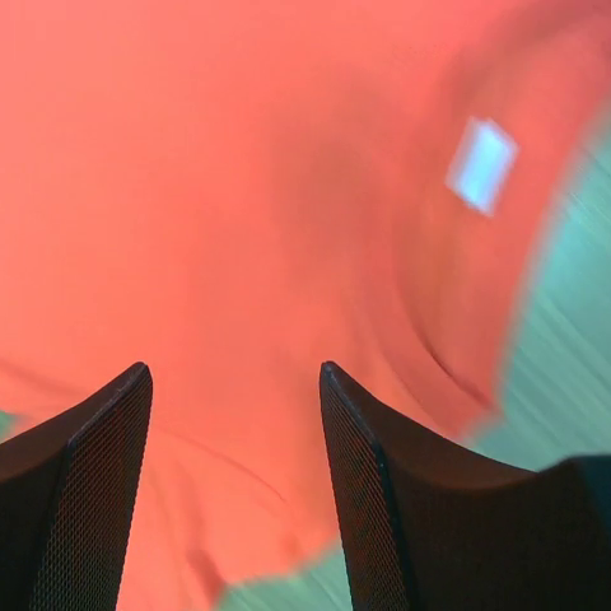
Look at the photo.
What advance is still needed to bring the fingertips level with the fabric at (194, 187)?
12.2 centimetres
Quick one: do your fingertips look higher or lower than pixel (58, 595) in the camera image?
higher
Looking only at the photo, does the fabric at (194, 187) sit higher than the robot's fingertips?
yes
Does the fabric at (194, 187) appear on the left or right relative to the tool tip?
left
